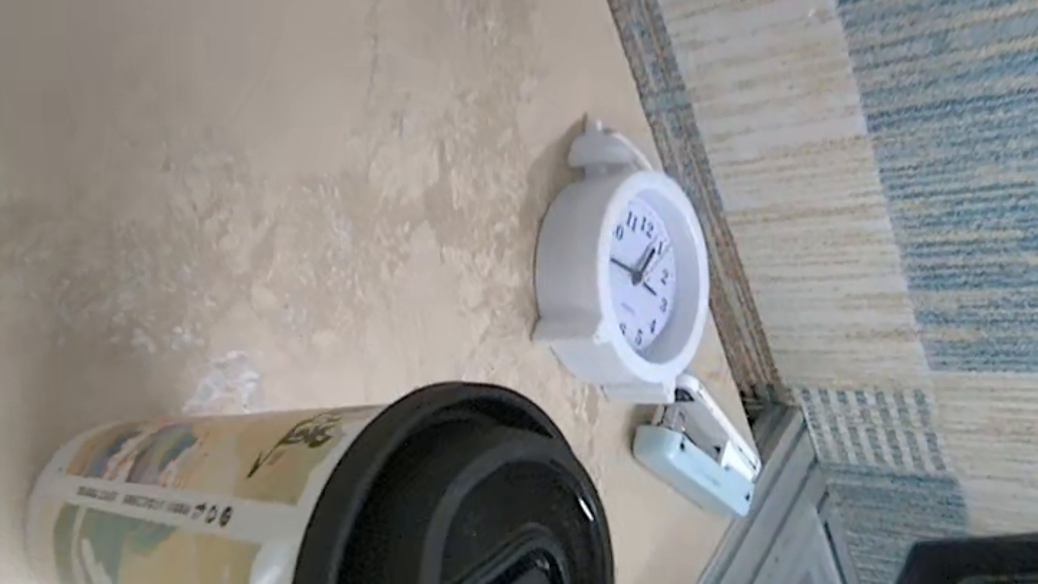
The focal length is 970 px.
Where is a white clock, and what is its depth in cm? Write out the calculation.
Position in the image: (624, 240)
Edges: (585, 379), (663, 175)
Apparent size = √((663 − 585)² + (379 − 175)²) = 218 px
Real size ≈ 11.0 cm
Depth = focal length × real size ÷ apparent size = 970 × 11.0 ÷ 218 = 48.9 cm
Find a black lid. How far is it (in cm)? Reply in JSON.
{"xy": [452, 570], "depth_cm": 19.3}
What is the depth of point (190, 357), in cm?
34.8
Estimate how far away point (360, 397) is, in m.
0.404
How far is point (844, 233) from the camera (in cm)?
60.3
